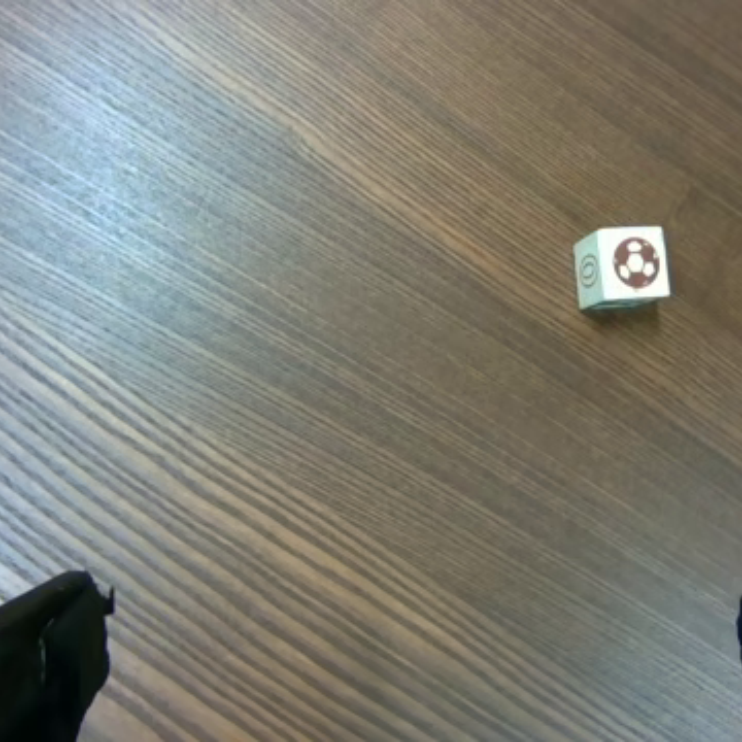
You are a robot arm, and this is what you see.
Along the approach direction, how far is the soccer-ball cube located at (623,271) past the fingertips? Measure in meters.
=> roughly 0.197 meters
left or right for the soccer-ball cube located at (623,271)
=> right
